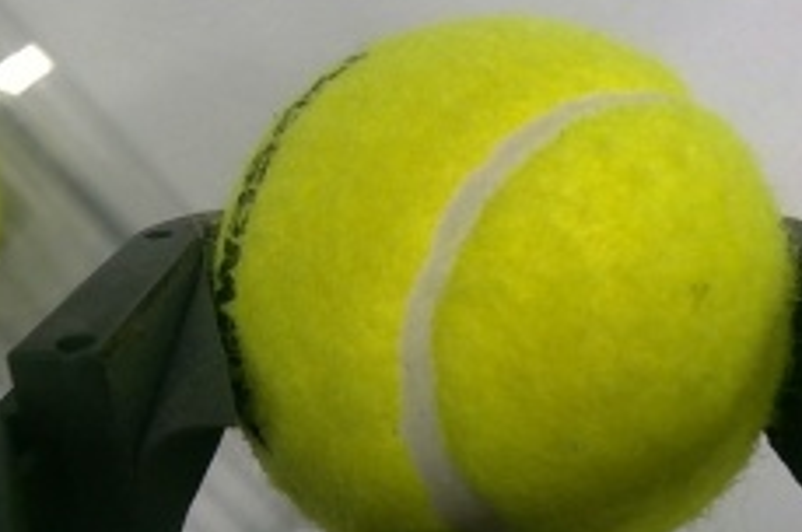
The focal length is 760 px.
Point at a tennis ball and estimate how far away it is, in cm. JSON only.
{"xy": [506, 250], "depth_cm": 7.5}
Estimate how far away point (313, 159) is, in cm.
8.6
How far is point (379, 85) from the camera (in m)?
0.087
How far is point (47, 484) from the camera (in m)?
0.076
